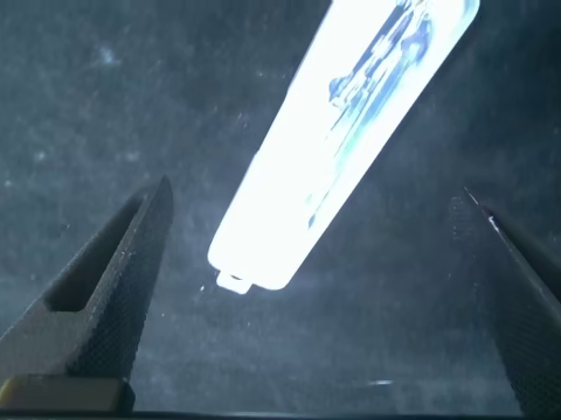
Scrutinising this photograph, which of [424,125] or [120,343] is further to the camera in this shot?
[424,125]

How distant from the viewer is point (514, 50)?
0.115 meters

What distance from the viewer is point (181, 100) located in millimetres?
133

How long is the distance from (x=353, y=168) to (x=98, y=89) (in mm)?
93

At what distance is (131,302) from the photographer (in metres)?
0.095

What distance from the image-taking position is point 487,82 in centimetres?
12.0

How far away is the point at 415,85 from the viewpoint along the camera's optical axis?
0.378ft

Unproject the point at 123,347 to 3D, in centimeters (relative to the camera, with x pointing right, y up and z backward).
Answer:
(-3.7, -3.2, -8.9)

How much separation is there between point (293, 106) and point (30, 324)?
94mm

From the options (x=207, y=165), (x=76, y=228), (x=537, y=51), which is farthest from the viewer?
(x=76, y=228)

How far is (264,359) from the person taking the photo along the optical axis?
0.210 metres

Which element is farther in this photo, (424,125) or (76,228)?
(76,228)

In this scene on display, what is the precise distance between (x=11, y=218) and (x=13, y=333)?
12.0 cm

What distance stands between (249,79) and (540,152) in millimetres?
104

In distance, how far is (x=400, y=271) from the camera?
167 mm

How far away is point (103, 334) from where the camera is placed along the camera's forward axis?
0.258ft

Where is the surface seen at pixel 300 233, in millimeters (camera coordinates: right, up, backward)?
(8, -9, -149)
